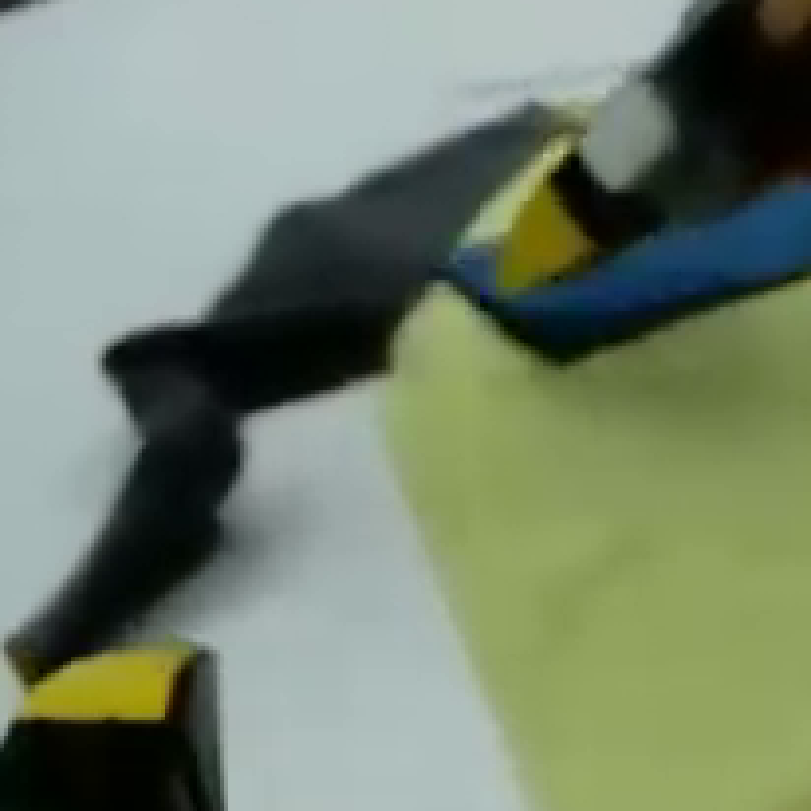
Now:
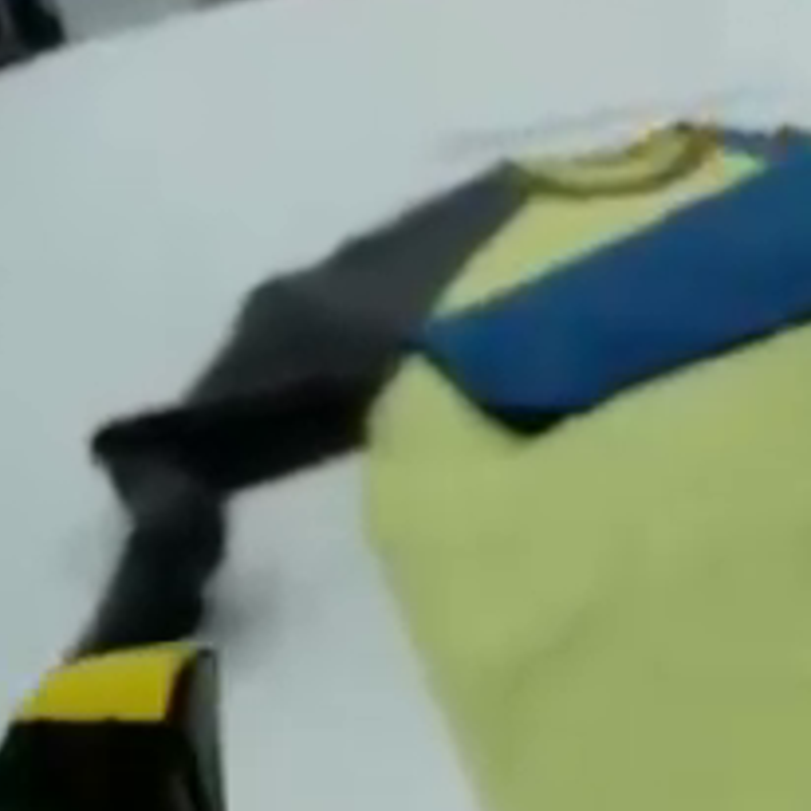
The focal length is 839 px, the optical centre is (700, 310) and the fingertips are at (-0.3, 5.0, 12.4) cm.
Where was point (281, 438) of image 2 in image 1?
[303, 359]
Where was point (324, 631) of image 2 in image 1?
[344, 555]
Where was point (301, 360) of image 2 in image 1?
[323, 284]
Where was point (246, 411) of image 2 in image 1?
[267, 330]
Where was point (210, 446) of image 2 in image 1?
[229, 362]
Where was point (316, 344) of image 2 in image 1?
[339, 270]
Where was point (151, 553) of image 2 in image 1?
[163, 468]
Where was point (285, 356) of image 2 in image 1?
[306, 280]
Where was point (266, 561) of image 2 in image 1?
[284, 482]
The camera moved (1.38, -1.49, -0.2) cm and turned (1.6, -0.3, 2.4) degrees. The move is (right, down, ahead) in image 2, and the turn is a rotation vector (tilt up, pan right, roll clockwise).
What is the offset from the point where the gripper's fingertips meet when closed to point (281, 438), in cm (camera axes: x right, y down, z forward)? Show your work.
In image 1: (303, 359)
Lens distortion: too large to triangulate
Depth by eye ≈ 28.2 cm
Right of the camera ≈ -15.6 cm
Down from the camera ≈ 4.8 cm
Offset = (right, down, depth) − fingertips = (-15.6, 4.8, 28.2) − (-0.3, 5.0, 12.4) = (-15.3, -0.2, 15.8) cm
Would the fingertips close on that exact spot? no
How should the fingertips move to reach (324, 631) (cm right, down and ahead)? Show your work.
In image 1: (344, 555)
Lens distortion: too large to triangulate
Depth by eye ≈ 23.2 cm
Right of the camera ≈ -11.9 cm
Down from the camera ≈ 10.2 cm
Offset = (right, down, depth) − fingertips = (-11.9, 10.2, 23.2) − (-0.3, 5.0, 12.4) = (-11.6, 5.2, 10.8) cm
Would the fingertips close on that exact spot? no
